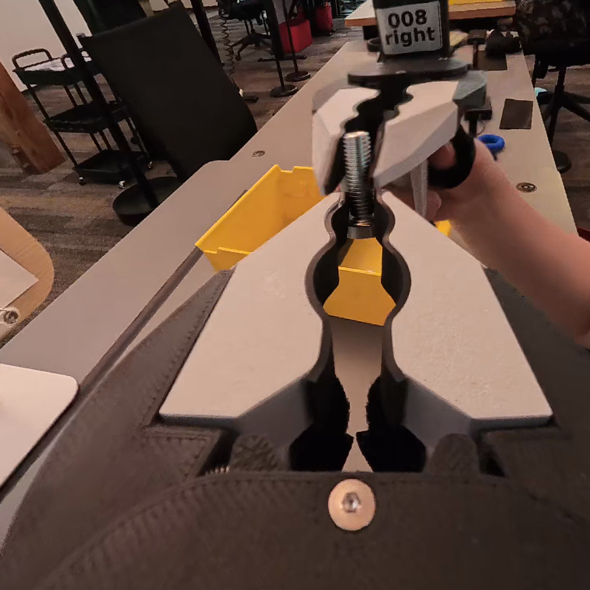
The yellow bin at (260,217) sits 0.623m from the camera.
Along the depth axis, the bolt at (356,166) lies beyond pixel (419,298) by 0.044m.
In camera coordinates, pixel (529,429) has a depth of 0.062m.
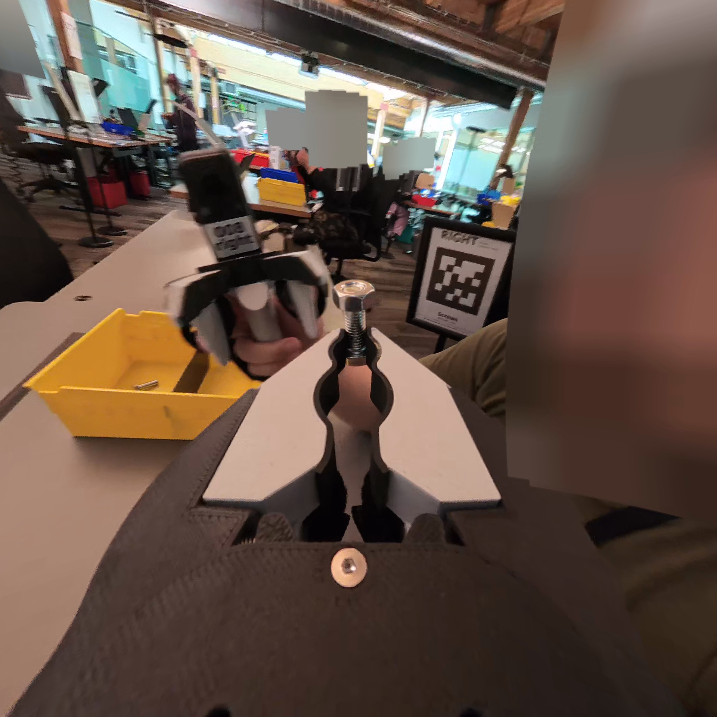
The framed marker sign at (461,279) sits 0.792m from the camera.
Along the depth axis, the yellow bin at (116,407) lies beyond the bolt at (353,310) by 0.261m.
In camera coordinates, pixel (228,620) has a depth of 0.045m.
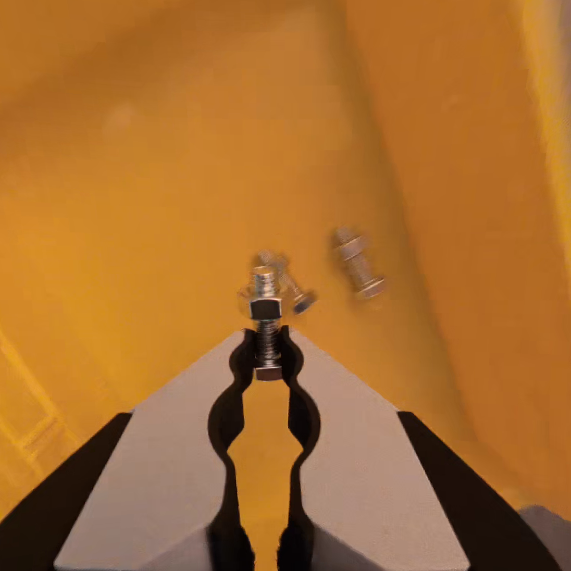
The yellow bin at (105,153) sits 0.214m from the camera.
Along the depth axis, the held bolt at (292,288) lies beyond pixel (327,419) by 0.137m.
In camera coordinates, pixel (132,40) has a depth of 0.208m.
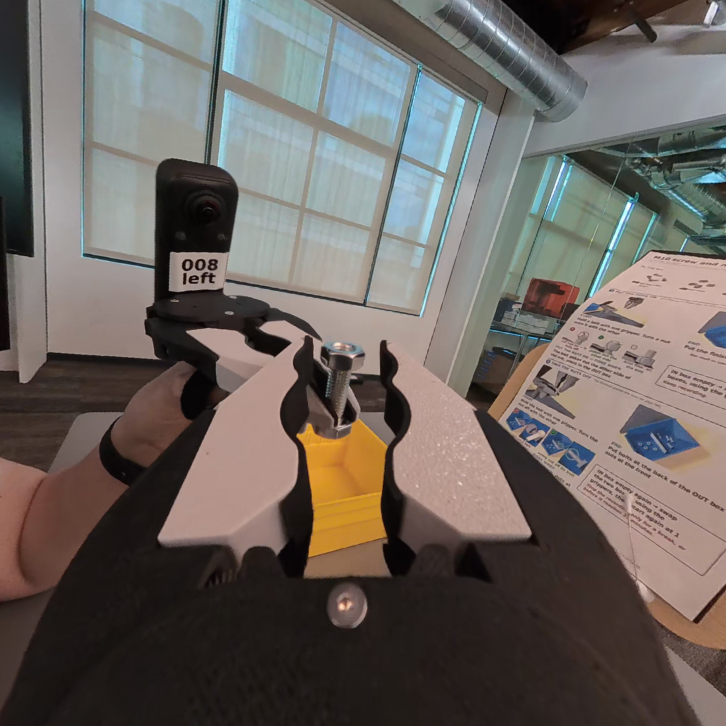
The open yellow bin at (341,485) sits 0.620m from the camera.
Along the depth axis, pixel (630,132) lies beyond pixel (48,424) by 0.829m.
In camera coordinates, pixel (634,490) has a depth of 0.400m.
